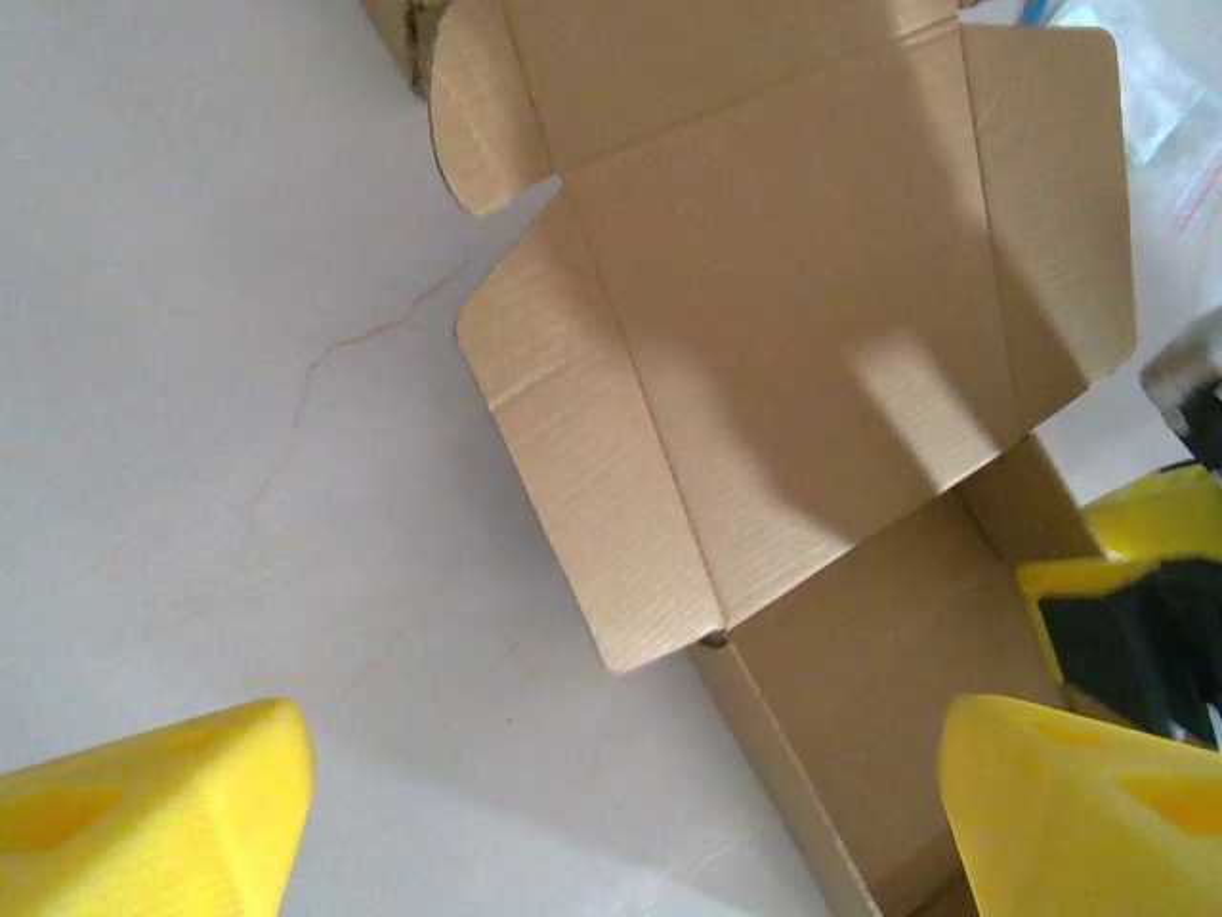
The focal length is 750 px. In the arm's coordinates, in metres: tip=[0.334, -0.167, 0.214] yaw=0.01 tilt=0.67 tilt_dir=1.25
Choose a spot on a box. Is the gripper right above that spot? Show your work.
Box: at (821, 268)
Spot straight below the gripper: (496, 641)
Offset right in the image: about 0.090 m
Offset up in the image: about 0.115 m
Image right, in the arm's axes = (cos(yaw), sin(yaw)) = (cos(0.01), sin(0.01)) = (1.000, 0.010)
Image up, in the arm's axes = (-sin(yaw), cos(yaw)) = (-0.010, 1.000)
Move = offset right * image right + offset up * image up = 0.090 * (1.000, 0.010) + 0.115 * (-0.010, 1.000) = (0.089, 0.116) m
New position = tip + move = (0.334, -0.167) + (0.089, 0.116) = (0.423, -0.051) m
Distance to move = sqrt(0.089^2 + 0.116^2) = 0.146 m
Lined up (within 0.02 m)? 0.146 >= 0.02, so no
